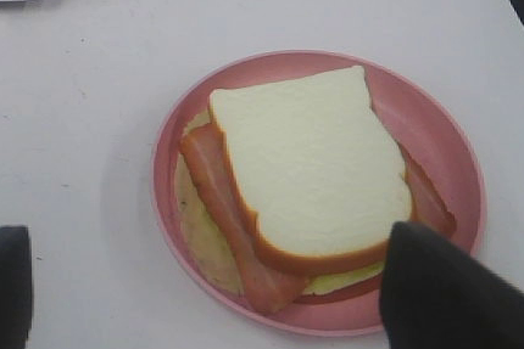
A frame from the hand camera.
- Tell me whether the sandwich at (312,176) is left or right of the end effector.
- Right.
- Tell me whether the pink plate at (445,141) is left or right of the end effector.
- Right.
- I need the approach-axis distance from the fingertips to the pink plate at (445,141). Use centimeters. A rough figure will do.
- Roughly 27 cm.
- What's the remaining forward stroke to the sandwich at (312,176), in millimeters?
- Roughly 217 mm.
